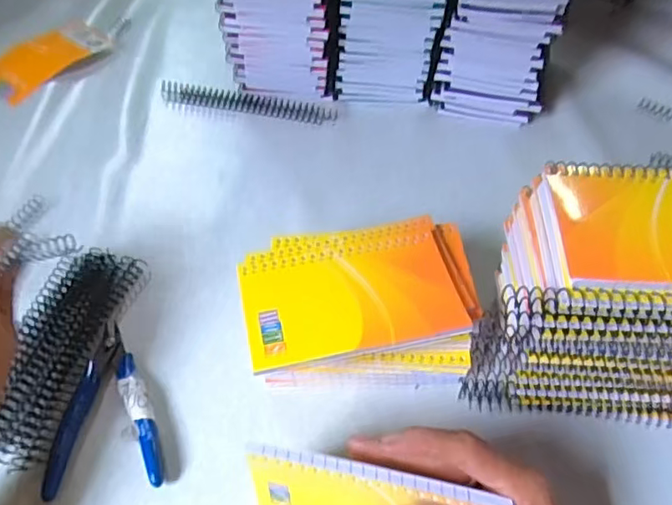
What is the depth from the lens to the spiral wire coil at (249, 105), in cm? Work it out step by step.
Edges: (160, 91), (337, 117)
Real span across the view ≈ 18.3 cm
Apparent span = √((337 - 160)² + (117 - 91)²) = 179 px
Focal length ≈ 560 px
Depth = focal length × real span / apparent span = 560 × 18.3 / 179 = 57.3 cm
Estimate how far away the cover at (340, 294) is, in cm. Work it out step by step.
Edges: (245, 319), (452, 279)
Real span across the view ≈ 13.1 cm
Apparent span = √((452 - 245)² + (319 - 279)²) = 211 px
Depth = focal length × real span / apparent span = 560 × 13.1 / 211 = 34.8 cm
